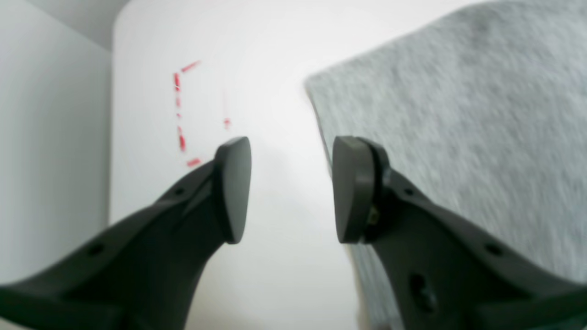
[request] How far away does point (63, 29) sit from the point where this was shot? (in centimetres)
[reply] 47.4
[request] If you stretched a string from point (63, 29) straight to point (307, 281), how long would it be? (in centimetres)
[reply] 64.5
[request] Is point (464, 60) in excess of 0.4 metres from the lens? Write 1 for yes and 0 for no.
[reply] 0
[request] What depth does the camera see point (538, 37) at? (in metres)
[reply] 0.201
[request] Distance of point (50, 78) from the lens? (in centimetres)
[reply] 42.7
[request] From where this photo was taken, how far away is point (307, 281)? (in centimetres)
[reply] 21.7
